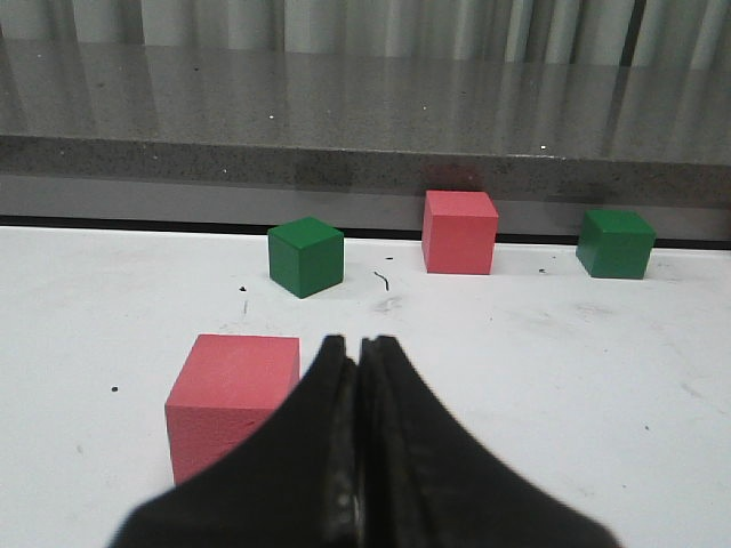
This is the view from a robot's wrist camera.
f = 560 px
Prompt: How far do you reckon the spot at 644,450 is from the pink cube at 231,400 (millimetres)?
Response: Roughly 250 millimetres.

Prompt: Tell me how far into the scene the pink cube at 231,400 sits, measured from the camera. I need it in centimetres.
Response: Roughly 28.4 centimetres.

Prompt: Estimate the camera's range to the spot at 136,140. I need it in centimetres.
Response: Roughly 55.3 centimetres.

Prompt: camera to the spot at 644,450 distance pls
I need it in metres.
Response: Roughly 0.345 metres.

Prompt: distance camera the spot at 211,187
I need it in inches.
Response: Roughly 22.7 inches.

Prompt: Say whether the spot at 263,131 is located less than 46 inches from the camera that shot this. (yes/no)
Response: Yes.

